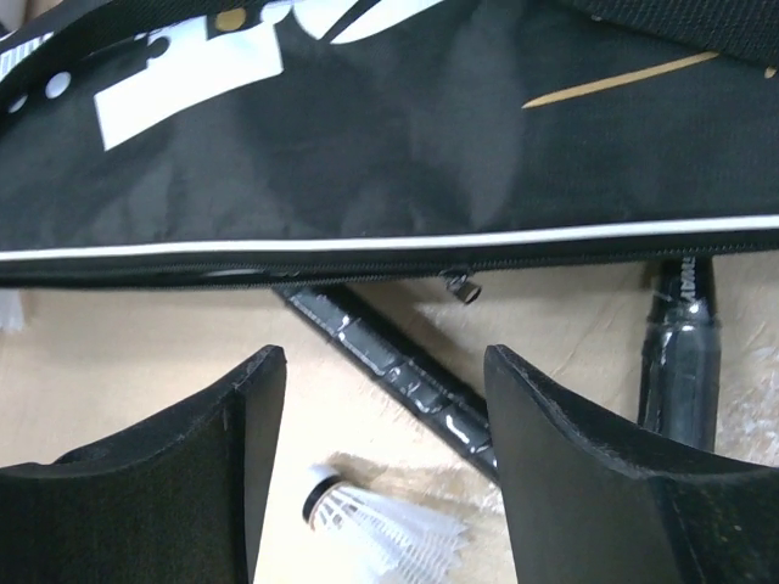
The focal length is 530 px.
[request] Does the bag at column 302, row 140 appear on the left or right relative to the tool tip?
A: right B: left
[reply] B
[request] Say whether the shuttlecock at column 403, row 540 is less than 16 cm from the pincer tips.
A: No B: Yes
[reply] B
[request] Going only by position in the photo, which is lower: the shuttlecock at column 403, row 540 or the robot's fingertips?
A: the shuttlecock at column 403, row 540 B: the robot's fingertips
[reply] A
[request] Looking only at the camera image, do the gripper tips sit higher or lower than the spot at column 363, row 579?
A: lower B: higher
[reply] B
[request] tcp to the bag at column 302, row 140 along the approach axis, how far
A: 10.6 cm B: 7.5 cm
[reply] B
